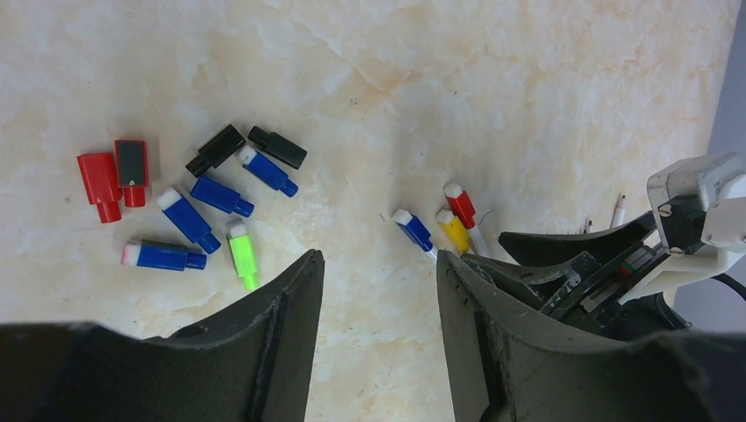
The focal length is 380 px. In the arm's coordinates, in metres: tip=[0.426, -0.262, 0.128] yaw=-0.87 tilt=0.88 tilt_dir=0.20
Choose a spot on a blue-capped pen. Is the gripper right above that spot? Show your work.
Blue-capped pen: pixel (410, 224)
Spot straight below the gripper: (294, 222)
Error right in the image: about 0.081 m
Error up in the image: about -0.006 m
Image right, in the arm's axes = (cos(yaw), sin(yaw)) = (cos(-0.87), sin(-0.87)) = (0.645, -0.764)
Image up, in the arm's axes = (-sin(yaw), cos(yaw)) = (0.764, 0.645)
Move = error right * image right + error up * image up = 0.081 * (0.645, -0.764) + (-0.006) * (0.764, 0.645) = (0.048, -0.066) m
Goal = tip + move = (0.426, -0.262) + (0.048, -0.066) = (0.474, -0.328) m
Length of the move = sqrt(0.048^2 + (-0.066)^2) = 0.082 m
Lined up (within 0.02 m)? 0.082 >= 0.02, so no
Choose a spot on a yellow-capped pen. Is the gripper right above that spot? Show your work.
Yellow-capped pen: pixel (449, 221)
Spot straight below the gripper: (294, 222)
Error right in the image: about 0.121 m
Error up in the image: about -0.008 m
Image right, in the arm's axes = (cos(yaw), sin(yaw)) = (cos(-0.87), sin(-0.87)) = (0.645, -0.764)
Image up, in the arm's axes = (-sin(yaw), cos(yaw)) = (0.764, 0.645)
Move = error right * image right + error up * image up = 0.121 * (0.645, -0.764) + (-0.008) * (0.764, 0.645) = (0.072, -0.098) m
Goal = tip + move = (0.426, -0.262) + (0.072, -0.098) = (0.498, -0.360) m
Length of the move = sqrt(0.072^2 + (-0.098)^2) = 0.122 m
Lined up (within 0.02 m)? 0.122 >= 0.02, so no
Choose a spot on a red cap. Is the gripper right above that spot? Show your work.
Red cap: pixel (97, 166)
Spot straight below the gripper: (294, 222)
Error right in the image: about -0.099 m
Error up in the image: about 0.036 m
Image right, in the arm's axes = (cos(yaw), sin(yaw)) = (cos(-0.87), sin(-0.87)) = (0.645, -0.764)
Image up, in the arm's axes = (-sin(yaw), cos(yaw)) = (0.764, 0.645)
Move = error right * image right + error up * image up = -0.099 * (0.645, -0.764) + 0.036 * (0.764, 0.645) = (-0.036, 0.099) m
Goal = tip + move = (0.426, -0.262) + (-0.036, 0.099) = (0.390, -0.163) m
Length of the move = sqrt((-0.036)^2 + 0.099^2) = 0.105 m
Lined up (within 0.02 m)? 0.105 >= 0.02, so no
